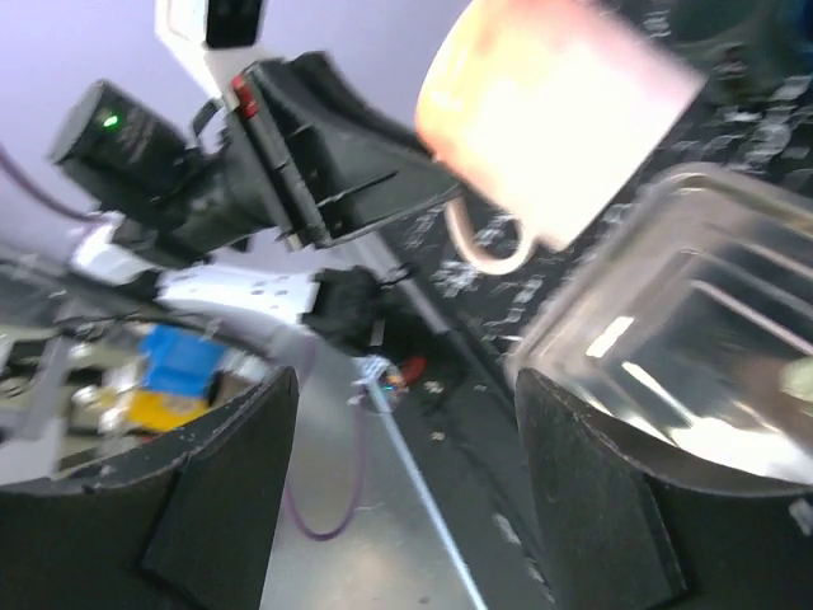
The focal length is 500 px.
The mug at (x=546, y=101) closer than 5 centimetres to the fingertips? Answer yes or no. no
